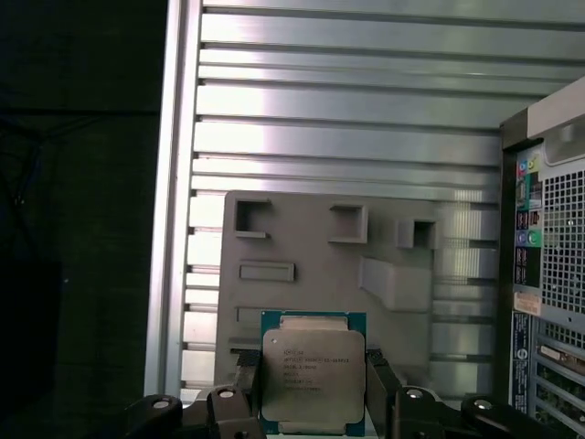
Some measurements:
- closest to cam between the spot at pixel (550, 184) and the spot at pixel (326, 422)?
A: the spot at pixel (326, 422) B: the spot at pixel (550, 184)
- A: the spot at pixel (326, 422)
- Could you tell me how far apart the spot at pixel (357, 48) and the cpu at (313, 385) really are?
A: 35 centimetres B: 75 centimetres
- A: 35 centimetres
- Taking depth into account, what's the distance between the spot at pixel (326, 422) and the grey plastic fixture at (329, 265)?
A: 6 centimetres B: 11 centimetres C: 23 centimetres
- C: 23 centimetres
- Determine whether the computer case at (548, 275) is located at a distance greater than 20 centimetres from the camera.
A: Yes B: No
- A: Yes
- As seen in the photo, which lies farther from the camera: the cpu at (313, 385) or the grey plastic fixture at (329, 265)?
A: the cpu B: the grey plastic fixture
- B: the grey plastic fixture
- Is the distance from the camera to the spot at pixel (115, 21) smaller than the distance from the camera to the slatted table at (347, 120)?
A: Yes B: No
- B: No
- Estimate the distance from the camera to the spot at pixel (352, 56).
A: 39 centimetres B: 74 centimetres
- A: 39 centimetres
